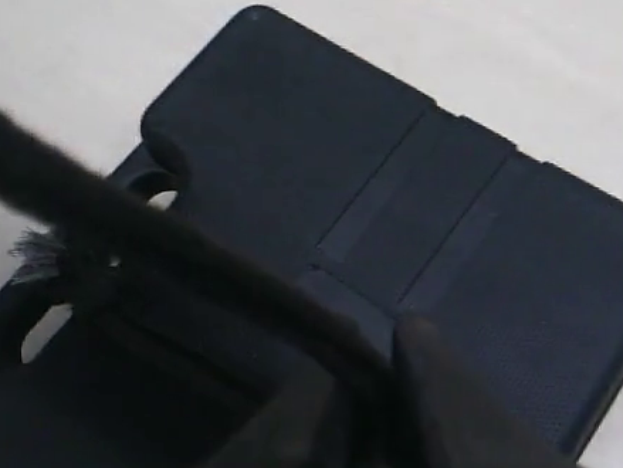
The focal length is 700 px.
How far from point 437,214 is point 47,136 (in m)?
0.223

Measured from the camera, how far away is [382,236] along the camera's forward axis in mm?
254

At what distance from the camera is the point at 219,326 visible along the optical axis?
0.248 metres

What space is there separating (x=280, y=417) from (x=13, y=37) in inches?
14.99

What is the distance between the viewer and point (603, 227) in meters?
0.244

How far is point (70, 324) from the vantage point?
262 millimetres

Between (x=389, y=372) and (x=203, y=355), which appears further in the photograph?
(x=203, y=355)

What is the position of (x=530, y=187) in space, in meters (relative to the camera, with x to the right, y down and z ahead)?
(0.080, -0.017, 0.253)

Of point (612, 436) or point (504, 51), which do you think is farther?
point (504, 51)

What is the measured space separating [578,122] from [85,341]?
0.799ft

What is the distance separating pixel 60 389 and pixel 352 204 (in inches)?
4.75

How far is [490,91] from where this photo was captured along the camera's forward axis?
34.9 centimetres

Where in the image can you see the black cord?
(65,177)

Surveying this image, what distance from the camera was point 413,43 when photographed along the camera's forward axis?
368mm

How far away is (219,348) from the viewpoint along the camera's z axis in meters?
0.245

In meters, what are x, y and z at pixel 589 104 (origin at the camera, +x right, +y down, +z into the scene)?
(0.138, -0.064, 0.340)

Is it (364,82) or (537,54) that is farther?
(537,54)

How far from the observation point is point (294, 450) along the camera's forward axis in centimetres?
7.6
